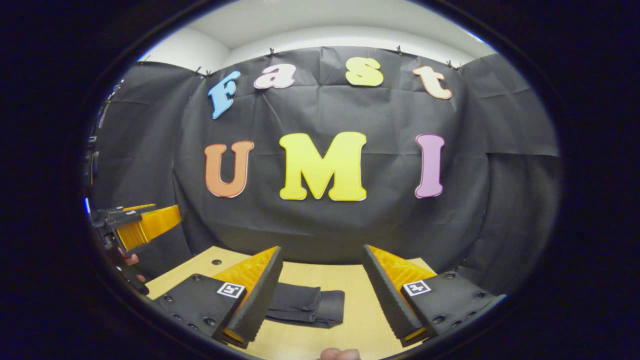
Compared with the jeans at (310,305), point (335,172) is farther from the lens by 25 centimetres.
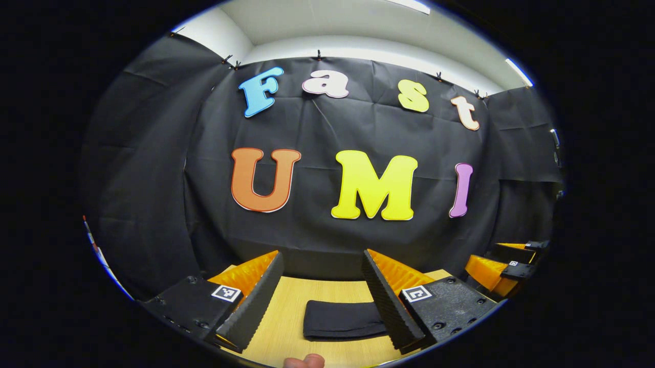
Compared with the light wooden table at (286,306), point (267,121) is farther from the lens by 24 centimetres.
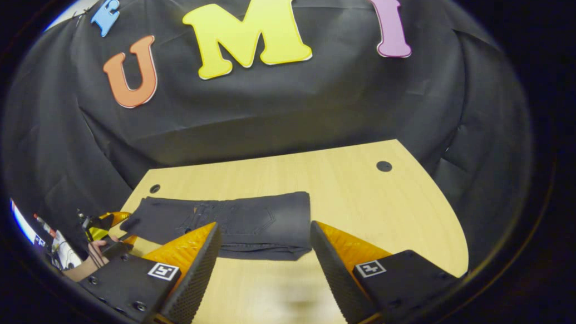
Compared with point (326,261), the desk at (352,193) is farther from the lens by 35 centimetres.
